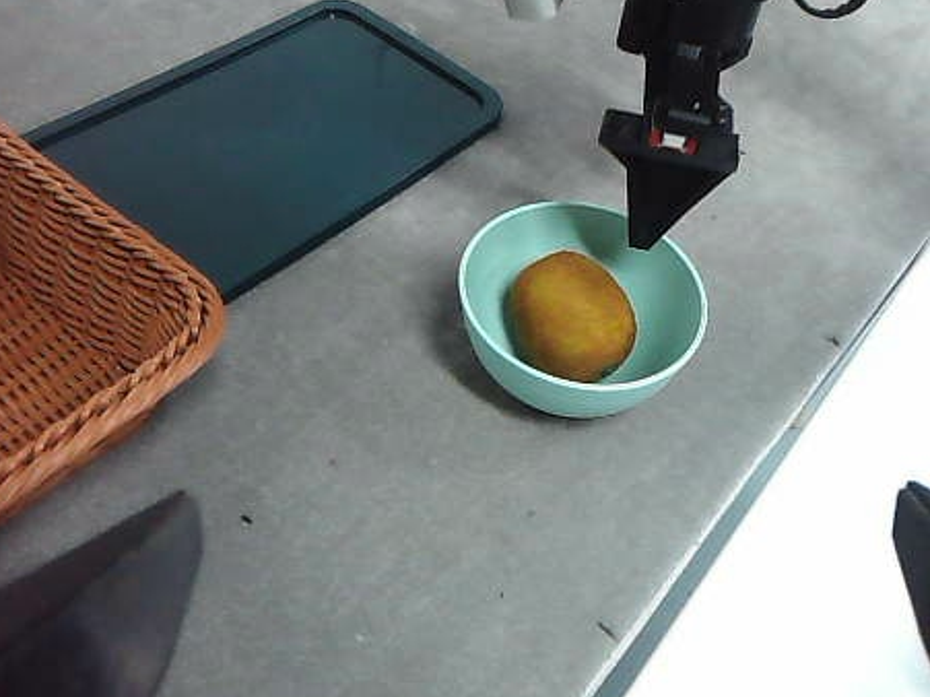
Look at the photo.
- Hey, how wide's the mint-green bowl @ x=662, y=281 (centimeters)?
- 11.6 cm
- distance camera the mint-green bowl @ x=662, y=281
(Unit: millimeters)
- 476 mm
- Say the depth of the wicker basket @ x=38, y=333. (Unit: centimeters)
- 43.0 cm
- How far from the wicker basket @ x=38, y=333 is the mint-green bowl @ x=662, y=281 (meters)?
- 0.296 m
